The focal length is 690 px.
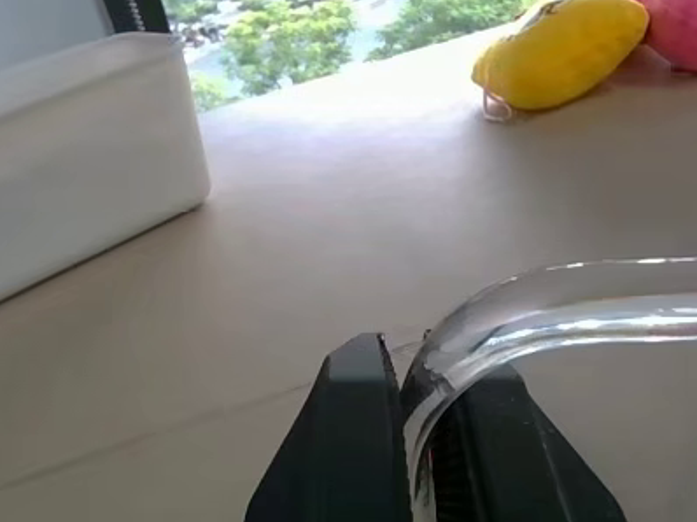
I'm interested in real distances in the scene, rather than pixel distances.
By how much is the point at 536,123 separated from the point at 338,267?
0.175 metres

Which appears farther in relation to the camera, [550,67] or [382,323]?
[550,67]

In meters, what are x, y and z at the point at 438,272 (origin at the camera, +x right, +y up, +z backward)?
(0.036, -0.004, -0.270)

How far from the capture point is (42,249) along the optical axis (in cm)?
32.6

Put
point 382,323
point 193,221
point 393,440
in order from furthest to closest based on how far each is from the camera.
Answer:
point 193,221, point 382,323, point 393,440

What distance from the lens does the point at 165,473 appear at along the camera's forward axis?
203 millimetres

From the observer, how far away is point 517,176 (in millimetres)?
340

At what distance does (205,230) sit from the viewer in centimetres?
35.7

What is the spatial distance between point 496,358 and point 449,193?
0.251 metres

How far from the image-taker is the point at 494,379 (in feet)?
0.258

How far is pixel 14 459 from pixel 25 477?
0.012 m

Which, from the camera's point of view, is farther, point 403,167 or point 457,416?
point 403,167

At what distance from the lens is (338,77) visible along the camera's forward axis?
23.02 inches

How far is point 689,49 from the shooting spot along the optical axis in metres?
0.407

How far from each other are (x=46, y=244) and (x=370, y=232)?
15.2 centimetres

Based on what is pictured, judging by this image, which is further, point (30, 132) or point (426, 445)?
point (30, 132)

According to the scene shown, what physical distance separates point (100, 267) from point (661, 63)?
0.367 metres

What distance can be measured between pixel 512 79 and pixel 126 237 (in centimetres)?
23.3

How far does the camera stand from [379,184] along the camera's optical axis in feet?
1.190

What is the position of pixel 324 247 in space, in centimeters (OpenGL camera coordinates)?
(-0.9, 0.6, -30.9)

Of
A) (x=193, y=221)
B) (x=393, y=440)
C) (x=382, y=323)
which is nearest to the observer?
(x=393, y=440)

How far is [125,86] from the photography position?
1.082 ft

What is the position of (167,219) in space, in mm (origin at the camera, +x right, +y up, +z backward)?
(-94, 22, -372)
